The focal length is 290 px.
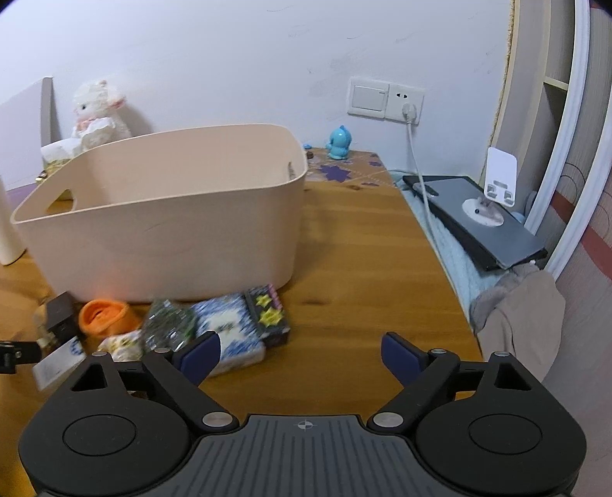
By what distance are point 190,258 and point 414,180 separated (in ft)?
1.79

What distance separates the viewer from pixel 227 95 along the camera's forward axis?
562 mm

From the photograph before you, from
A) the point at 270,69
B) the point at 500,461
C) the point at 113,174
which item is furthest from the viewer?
the point at 270,69

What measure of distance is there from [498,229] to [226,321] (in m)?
0.53

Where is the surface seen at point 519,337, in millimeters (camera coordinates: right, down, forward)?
(340, 134, 349)

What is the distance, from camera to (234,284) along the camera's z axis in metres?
0.25

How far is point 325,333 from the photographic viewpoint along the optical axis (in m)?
0.24

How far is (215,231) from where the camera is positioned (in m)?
0.20

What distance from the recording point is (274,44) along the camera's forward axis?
1.622 ft

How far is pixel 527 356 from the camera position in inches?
13.59

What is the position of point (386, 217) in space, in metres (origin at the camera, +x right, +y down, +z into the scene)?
(0.116, -0.046, 0.405)

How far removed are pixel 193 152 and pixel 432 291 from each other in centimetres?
33.9

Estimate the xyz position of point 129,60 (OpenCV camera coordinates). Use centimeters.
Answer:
(-40.9, -45.0, 47.1)

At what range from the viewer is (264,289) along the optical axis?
246 mm

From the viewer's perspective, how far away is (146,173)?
1.146 ft

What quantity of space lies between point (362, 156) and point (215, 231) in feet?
1.61

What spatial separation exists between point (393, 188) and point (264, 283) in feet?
1.09

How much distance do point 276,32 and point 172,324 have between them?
58.4cm

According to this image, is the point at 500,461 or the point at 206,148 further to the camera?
the point at 206,148

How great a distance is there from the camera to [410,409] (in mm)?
58

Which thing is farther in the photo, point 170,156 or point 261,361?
point 170,156

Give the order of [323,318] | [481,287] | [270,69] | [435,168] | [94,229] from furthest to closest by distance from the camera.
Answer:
1. [435,168]
2. [270,69]
3. [481,287]
4. [323,318]
5. [94,229]

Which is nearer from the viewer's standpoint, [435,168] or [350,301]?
[350,301]
